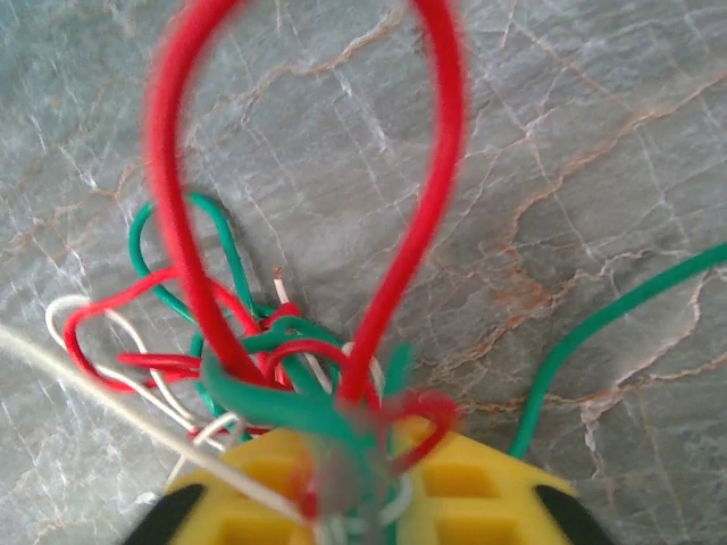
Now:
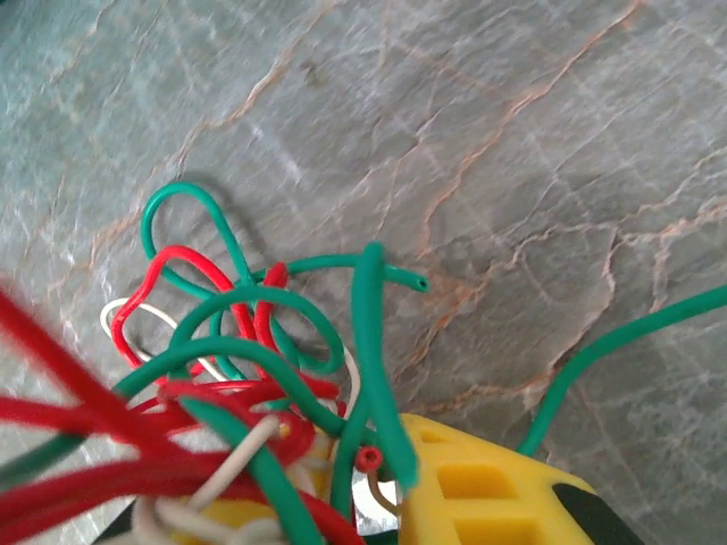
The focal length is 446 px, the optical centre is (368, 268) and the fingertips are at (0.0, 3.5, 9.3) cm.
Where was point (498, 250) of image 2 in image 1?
[586, 260]
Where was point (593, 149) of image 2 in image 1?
[707, 178]
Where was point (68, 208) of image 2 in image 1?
[100, 127]
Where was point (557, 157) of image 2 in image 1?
[667, 179]
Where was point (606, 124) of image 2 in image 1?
[724, 157]
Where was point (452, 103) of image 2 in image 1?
[569, 104]
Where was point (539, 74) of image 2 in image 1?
[667, 93]
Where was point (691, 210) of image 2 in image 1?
out of view
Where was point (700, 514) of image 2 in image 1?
out of view
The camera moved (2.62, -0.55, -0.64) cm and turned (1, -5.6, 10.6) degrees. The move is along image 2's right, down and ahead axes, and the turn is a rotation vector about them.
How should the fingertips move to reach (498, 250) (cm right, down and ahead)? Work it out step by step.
Match in image 1: (586, 260)
Lens distortion: small
With the camera's turn undone = (586, 260) rotated by (-1, 5.6, -10.6) degrees = (638, 221)
Disparity in x = 638 - 498 = 140 px
Pixels from centre = 638 - 368 = 270 px
Depth = (focal length · move right - pixels from centre · move ahead) / disparity = (446 · 2.62 - 270 · (-0.64)) / 140 = (1168.52 - (-172.8)) / 140 = 1341.32 / 140 = 9.6 cm
Right of the camera = (x - centre x) · depth / focal length = (498 - 368) · 9.6 / 446 = 2.8 cm
Down from the camera = (y - centre y) · depth / focal length = (250 - 268) · 9.6 / 446 = -0.4 cm
From the fingertips = (right, down, depth) - fingertips = (2.8, -0.4, 9.6) - (0.0, 3.5, 9.3) = (2.8, -3.9, 0.3) cm
Would the fingertips close on that exact spot? no
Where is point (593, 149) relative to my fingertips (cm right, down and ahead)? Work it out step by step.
Match in image 1: (707, 178)
Lens distortion: small
With the camera's turn undone = (707, 178) rotated by (-1, 5.6, -10.6) degrees = (755, 109)
Disparity in x = 755 - 593 = 162 px
Pixels from centre = 755 - 368 = 387 px
Depth = (focal length · move right - pixels from centre · move ahead) / disparity = (446 · 2.62 - 387 · (-0.64)) / 162 = (1168.52 - (-247.68)) / 162 = 1416.2 / 162 = 8.7 cm
Right of the camera = (x - centre x) · depth / focal length = (593 - 368) · 8.7 / 446 = 4.4 cm
Down from the camera = (y - centre y) · depth / focal length = (149 - 268) · 8.7 / 446 = -2.3 cm
From the fingertips = (right, down, depth) - fingertips = (4.4, -2.3, 8.7) - (0.0, 3.5, 9.3) = (4.4, -5.8, -0.6) cm
Would the fingertips close on that exact spot? no
